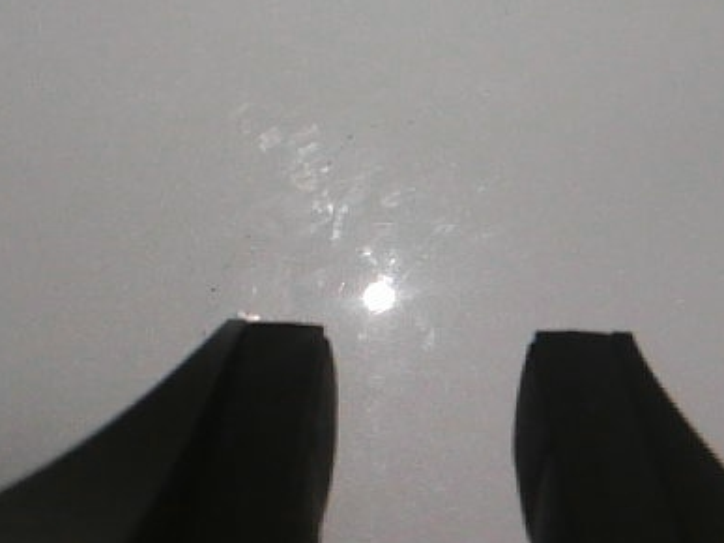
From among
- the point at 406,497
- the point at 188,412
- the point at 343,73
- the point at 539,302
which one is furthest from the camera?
the point at 343,73

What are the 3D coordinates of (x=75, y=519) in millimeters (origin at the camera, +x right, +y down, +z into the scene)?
(-22, 19, 77)

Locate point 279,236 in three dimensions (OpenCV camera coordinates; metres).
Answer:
(-0.036, -0.016, 0.411)

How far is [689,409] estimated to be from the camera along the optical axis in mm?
345

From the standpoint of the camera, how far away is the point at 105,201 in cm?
43.5

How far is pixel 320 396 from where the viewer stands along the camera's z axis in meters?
0.102

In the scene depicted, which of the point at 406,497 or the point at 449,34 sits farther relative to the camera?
the point at 449,34

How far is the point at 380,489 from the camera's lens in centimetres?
34.5

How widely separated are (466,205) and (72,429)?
0.606 feet

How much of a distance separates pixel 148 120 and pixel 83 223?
64 mm

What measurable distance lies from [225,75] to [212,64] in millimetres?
12

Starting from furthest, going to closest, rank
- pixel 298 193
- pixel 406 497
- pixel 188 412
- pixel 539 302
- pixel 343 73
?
pixel 343 73 > pixel 298 193 > pixel 539 302 > pixel 406 497 > pixel 188 412

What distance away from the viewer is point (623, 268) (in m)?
0.380

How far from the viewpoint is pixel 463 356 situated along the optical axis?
369mm

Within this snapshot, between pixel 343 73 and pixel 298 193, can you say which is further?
pixel 343 73

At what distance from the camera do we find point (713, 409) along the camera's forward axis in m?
0.344

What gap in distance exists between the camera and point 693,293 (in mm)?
370

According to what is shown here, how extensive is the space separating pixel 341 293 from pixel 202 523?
0.308 meters

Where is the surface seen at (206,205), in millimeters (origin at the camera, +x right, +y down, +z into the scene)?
(-71, -31, 426)

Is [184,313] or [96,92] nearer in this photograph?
[184,313]

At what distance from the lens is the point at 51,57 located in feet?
1.620

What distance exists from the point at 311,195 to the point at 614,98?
0.502ft

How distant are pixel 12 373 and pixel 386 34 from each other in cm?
23.9
